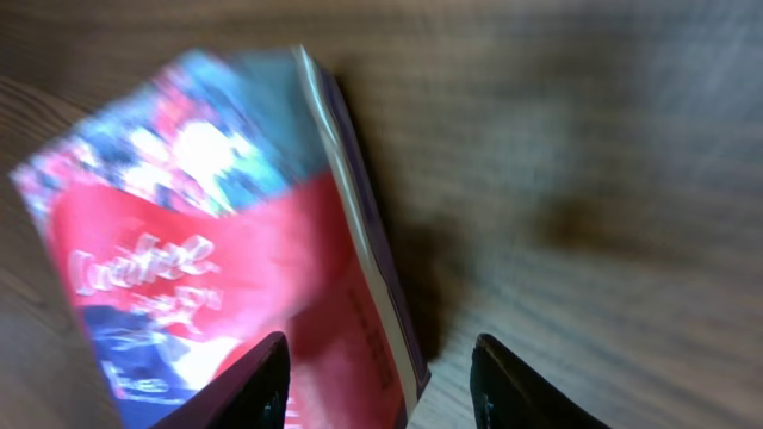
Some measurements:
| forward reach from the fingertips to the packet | 0.9in |
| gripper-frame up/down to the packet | up 1.3in |
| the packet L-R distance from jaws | left 1.9in |
